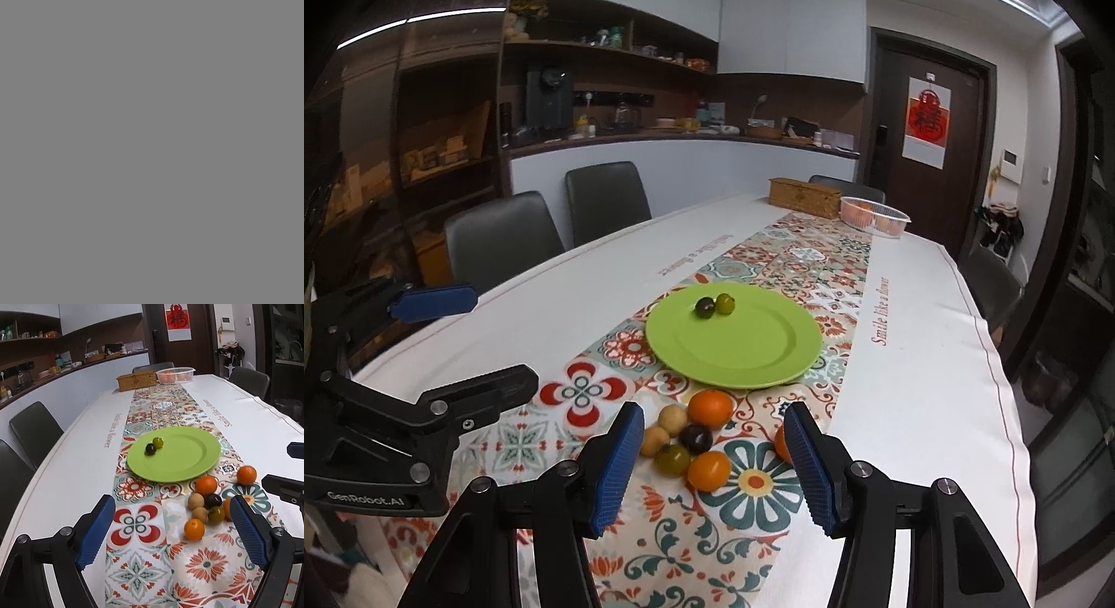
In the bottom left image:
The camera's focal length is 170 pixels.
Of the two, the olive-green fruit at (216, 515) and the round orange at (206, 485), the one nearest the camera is the olive-green fruit.
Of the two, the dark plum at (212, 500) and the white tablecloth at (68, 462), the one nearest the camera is the dark plum.
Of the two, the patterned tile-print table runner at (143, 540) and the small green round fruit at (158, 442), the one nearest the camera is the patterned tile-print table runner.
